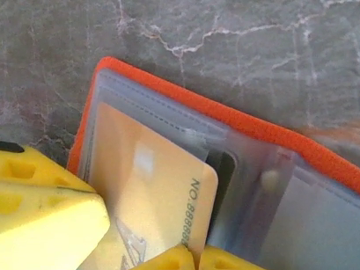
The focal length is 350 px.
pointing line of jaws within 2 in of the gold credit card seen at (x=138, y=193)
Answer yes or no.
yes

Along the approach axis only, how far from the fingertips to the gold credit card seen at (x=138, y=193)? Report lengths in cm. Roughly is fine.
The gold credit card seen at (x=138, y=193): 2 cm.

